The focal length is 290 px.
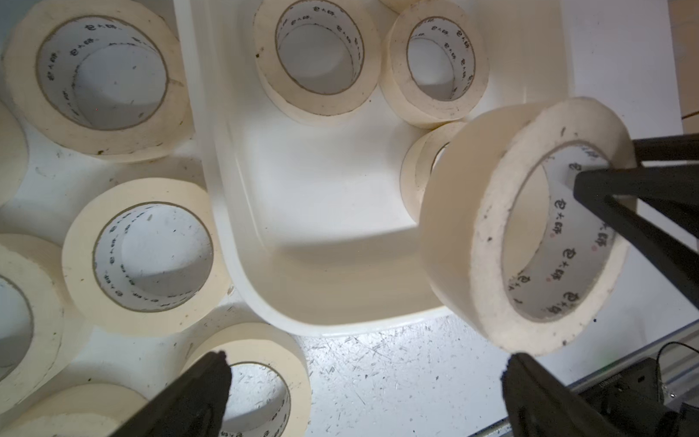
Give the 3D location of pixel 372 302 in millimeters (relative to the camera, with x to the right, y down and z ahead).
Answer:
(21, 66, 249)

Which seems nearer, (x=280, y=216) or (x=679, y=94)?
(x=280, y=216)

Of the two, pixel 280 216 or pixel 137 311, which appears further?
pixel 280 216

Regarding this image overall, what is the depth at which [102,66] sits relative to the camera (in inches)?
9.92

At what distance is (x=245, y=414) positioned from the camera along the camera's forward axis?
29.2 centimetres

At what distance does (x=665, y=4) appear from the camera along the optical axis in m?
0.405

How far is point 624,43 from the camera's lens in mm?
387

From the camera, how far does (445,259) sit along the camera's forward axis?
0.411 ft

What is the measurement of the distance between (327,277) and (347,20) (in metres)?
0.231

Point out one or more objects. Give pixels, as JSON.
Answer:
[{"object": "lifted roll", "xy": [529, 224]}]

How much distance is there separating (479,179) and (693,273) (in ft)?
0.329

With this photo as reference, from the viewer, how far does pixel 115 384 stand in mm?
265

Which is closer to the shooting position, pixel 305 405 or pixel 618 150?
pixel 618 150

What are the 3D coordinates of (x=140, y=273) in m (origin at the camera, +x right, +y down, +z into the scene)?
(-0.179, 0.044, 0.265)

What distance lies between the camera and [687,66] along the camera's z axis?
450mm

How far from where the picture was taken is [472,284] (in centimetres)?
11.6

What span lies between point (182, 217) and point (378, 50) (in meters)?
0.230

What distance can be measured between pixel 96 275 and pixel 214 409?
0.197 metres
